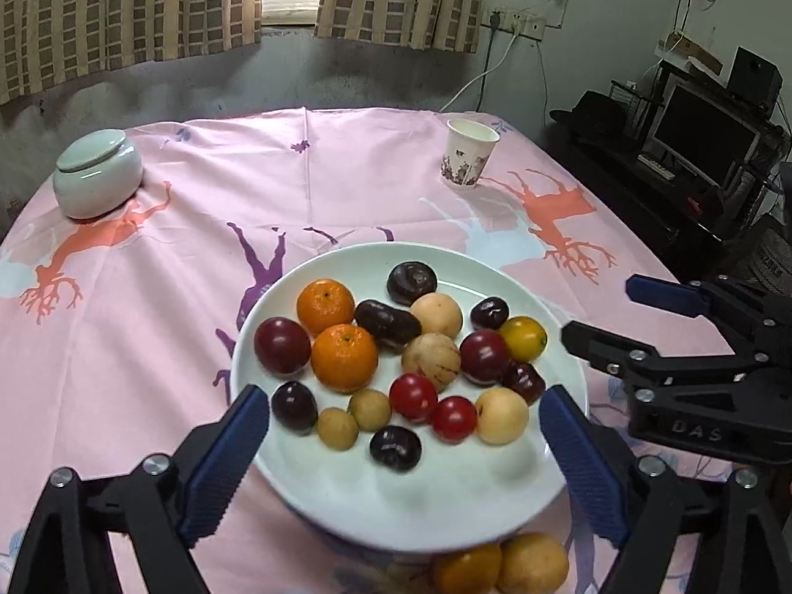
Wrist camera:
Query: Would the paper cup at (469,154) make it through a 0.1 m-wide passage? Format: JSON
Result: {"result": true}
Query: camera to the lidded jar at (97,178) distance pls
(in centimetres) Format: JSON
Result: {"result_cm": 33.3}
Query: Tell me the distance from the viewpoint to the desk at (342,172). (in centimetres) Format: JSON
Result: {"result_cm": 48.6}
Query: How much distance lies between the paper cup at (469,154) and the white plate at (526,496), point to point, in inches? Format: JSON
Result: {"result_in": 15.5}
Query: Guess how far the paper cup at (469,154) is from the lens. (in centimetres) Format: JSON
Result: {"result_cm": 45.7}
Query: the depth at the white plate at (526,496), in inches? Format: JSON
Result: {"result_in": 7.9}
